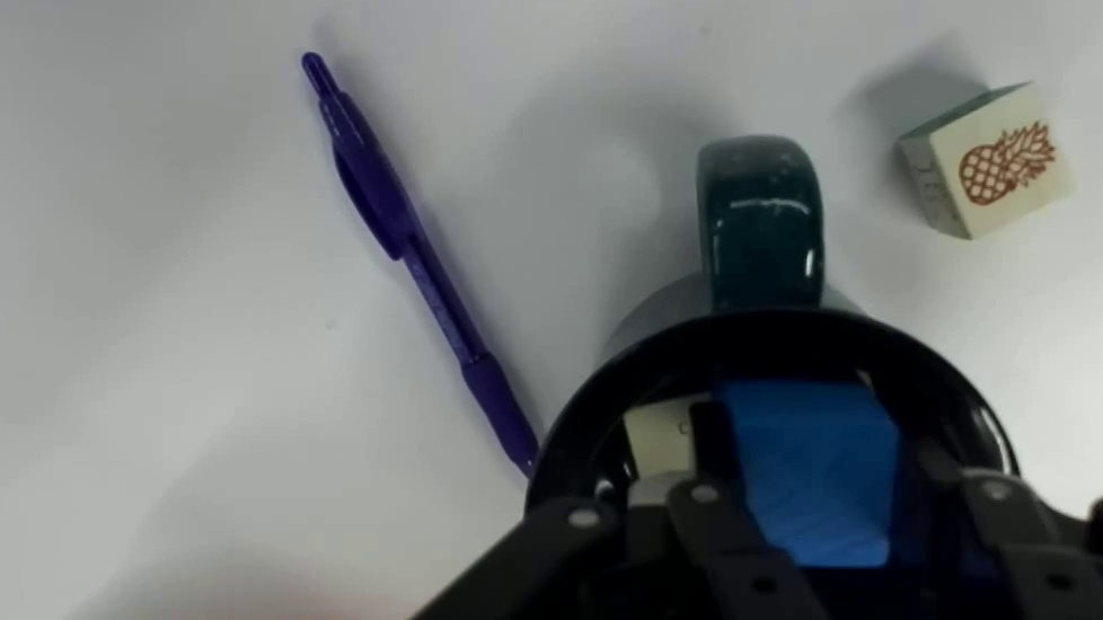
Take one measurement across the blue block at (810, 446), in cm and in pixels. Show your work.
Real size: about 3.6 cm
Edges: (810, 382), (810, 567)
Size in the image = 567 - 382 = 185 px
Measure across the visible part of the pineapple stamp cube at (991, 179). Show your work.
Real size: about 3.3 cm
Edges: (957, 105), (1011, 220)
Size in the image = sqrt((1011 - 957)^2 + (220 - 105)^2) = 127 px
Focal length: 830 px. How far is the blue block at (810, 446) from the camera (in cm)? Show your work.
Depth = focal length * real size / size in the image = 830 * 3.6 / 185 = 16.2 cm
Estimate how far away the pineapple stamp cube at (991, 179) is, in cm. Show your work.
Depth = focal length * real size / size in the image = 830 * 3.3 / 127 = 21.6 cm
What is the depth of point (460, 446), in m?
0.269
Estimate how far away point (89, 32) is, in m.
0.238
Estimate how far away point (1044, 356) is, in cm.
25.7
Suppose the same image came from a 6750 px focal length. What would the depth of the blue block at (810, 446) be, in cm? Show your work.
Depth = focal length * real size / size in the image = 6750 * 3.6 / 185 = 131.4 cm
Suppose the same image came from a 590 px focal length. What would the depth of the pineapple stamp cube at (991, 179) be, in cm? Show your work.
Depth = focal length * real size / size in the image = 590 * 3.3 / 127 = 15.3 cm
